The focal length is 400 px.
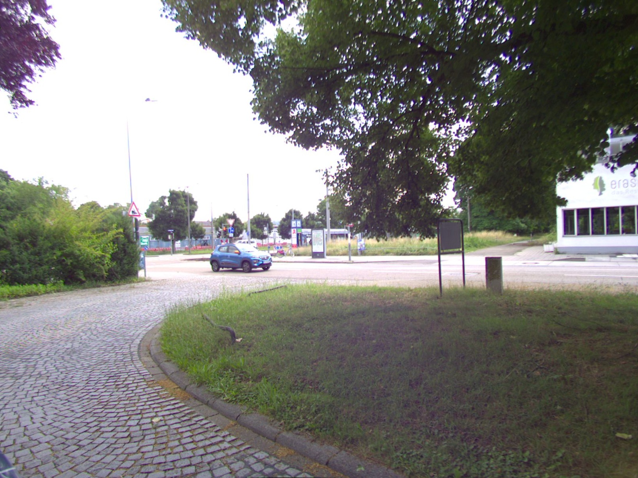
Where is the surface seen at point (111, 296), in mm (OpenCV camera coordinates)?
(-7708, 2090, 14244)

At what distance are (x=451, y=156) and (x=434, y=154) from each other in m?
0.77

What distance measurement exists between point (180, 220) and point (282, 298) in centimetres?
6318

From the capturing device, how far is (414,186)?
9282mm

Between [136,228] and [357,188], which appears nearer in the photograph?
[357,188]

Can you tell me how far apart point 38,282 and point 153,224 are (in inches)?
1945

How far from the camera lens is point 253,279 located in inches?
762

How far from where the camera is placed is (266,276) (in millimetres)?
20329

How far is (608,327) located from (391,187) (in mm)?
4558

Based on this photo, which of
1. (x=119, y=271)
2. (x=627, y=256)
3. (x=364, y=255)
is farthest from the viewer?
(x=364, y=255)

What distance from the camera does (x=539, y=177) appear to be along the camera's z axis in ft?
25.7

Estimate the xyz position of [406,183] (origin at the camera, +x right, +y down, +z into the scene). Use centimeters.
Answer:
(201, -125, 931)

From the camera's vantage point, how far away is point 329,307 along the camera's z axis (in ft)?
29.7

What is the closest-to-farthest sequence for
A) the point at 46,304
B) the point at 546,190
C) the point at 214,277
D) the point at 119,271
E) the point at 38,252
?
1. the point at 546,190
2. the point at 46,304
3. the point at 38,252
4. the point at 119,271
5. the point at 214,277

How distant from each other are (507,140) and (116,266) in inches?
608

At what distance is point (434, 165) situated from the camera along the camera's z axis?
9404 millimetres

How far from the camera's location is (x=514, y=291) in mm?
9017

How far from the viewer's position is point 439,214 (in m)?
9.57

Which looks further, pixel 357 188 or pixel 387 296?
pixel 387 296

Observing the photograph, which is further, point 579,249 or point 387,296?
point 579,249

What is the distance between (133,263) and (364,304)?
12235 mm

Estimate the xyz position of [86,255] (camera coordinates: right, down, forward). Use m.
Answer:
(-8.87, 0.64, 14.59)

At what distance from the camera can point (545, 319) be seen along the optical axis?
265 inches
